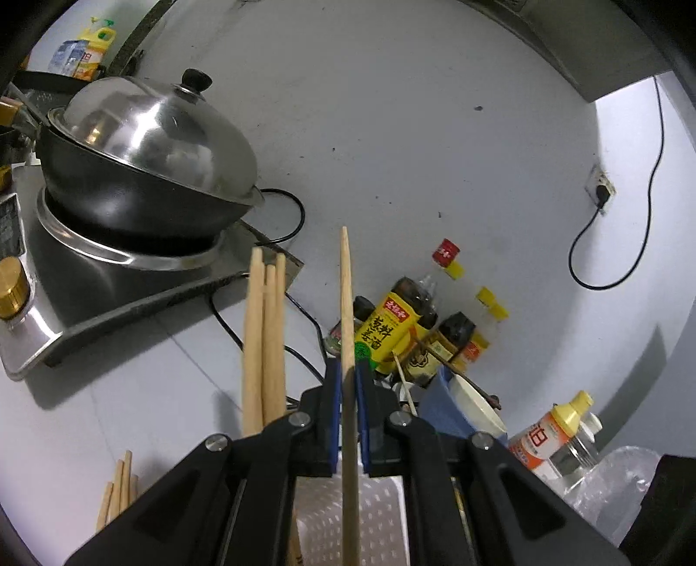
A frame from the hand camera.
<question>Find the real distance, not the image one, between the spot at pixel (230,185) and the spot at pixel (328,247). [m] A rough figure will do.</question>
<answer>Approx. 0.27 metres</answer>
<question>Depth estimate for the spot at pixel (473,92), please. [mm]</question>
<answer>Approx. 365 millimetres</answer>
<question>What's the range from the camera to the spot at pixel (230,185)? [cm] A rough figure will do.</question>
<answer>Approx. 23 centimetres</answer>
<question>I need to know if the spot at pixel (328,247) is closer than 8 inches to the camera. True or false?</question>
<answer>False</answer>
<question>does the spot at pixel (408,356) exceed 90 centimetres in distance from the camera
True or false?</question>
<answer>False</answer>
